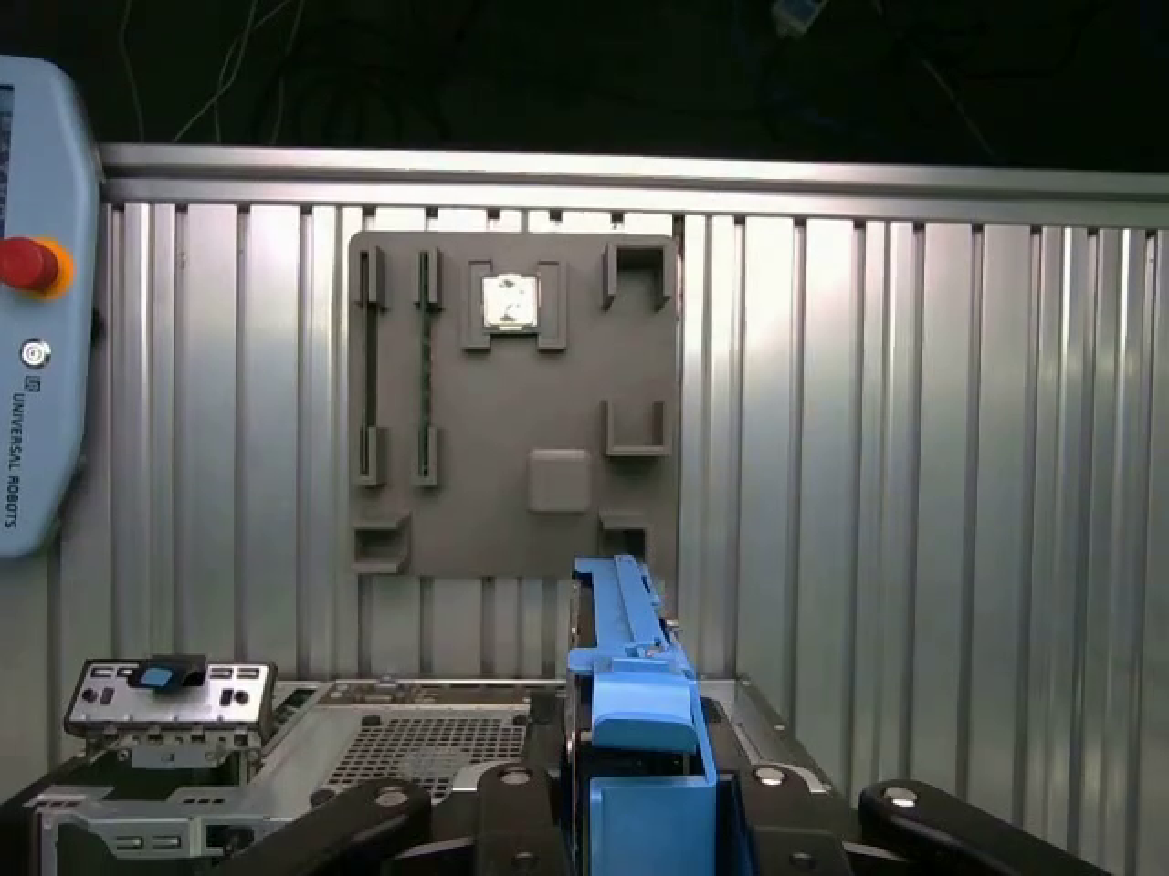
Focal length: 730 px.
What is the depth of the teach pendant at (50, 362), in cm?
43.1
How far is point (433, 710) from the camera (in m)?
0.407
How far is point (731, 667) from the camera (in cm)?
47.5
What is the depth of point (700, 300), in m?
0.469
